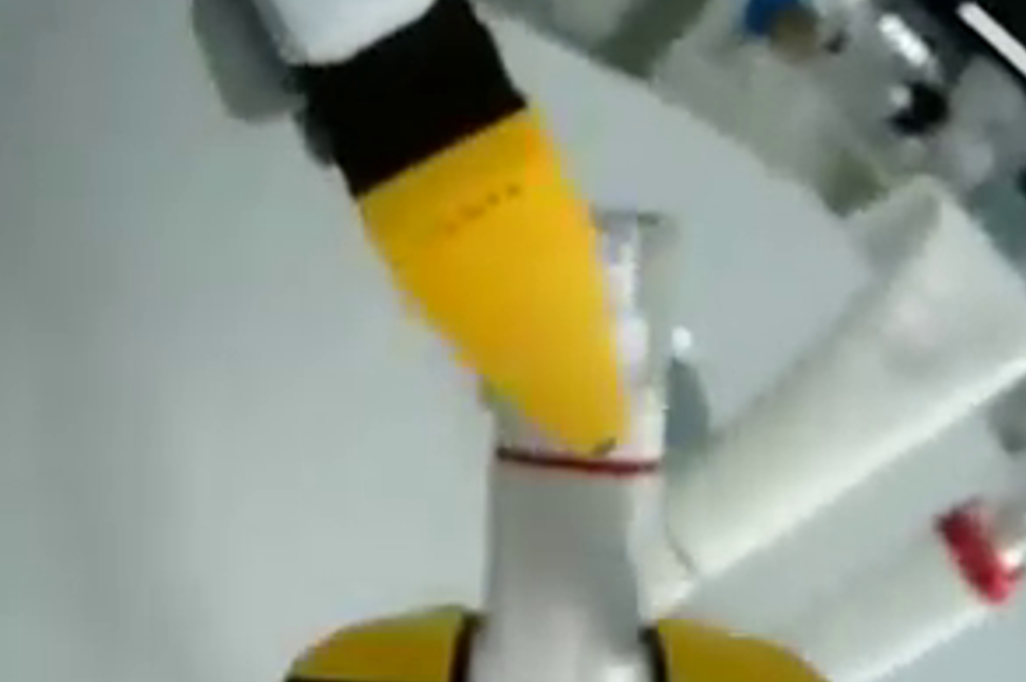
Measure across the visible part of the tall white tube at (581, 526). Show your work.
Actual size ~ 2.3 cm
Edges: (489, 520), (646, 531)
Size in pixels = sqrt((646 - 489)**2 + (531 - 520)**2) = 157 px
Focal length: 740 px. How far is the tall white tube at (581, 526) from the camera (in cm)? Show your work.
Depth = focal length * actual size / size in pixels = 740 * 2.3 / 157 = 10.8 cm
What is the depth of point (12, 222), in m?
0.201
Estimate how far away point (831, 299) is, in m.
0.785
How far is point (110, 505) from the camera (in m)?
0.169
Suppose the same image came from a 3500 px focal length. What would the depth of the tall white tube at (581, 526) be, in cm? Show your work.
Depth = focal length * actual size / size in pixels = 3500 * 2.3 / 157 = 51.3 cm
